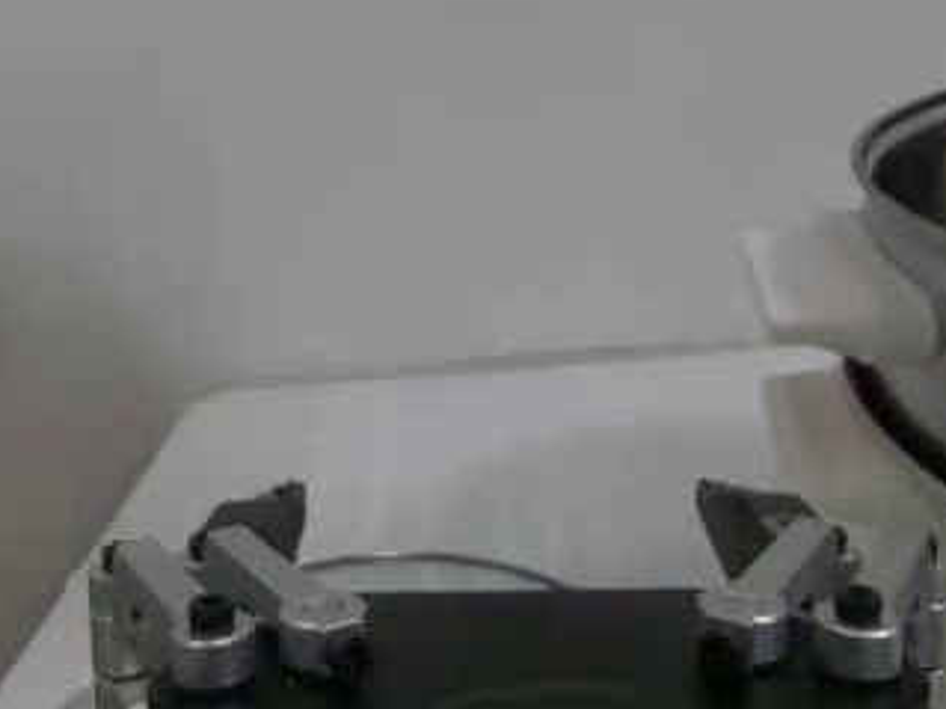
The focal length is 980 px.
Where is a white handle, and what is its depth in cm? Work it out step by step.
Location: (843, 304)
Edge pixels: (764, 313), (905, 279)
Apparent span = sqrt((905 - 764)^2 + (313 - 279)^2) = 145 px
Physical span ≈ 4.1 cm
Depth = focal length * physical span / apparent span = 980 * 4.1 / 145 = 27.7 cm
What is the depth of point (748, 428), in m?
0.591
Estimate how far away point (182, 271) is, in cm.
70.6
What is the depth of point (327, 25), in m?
0.633
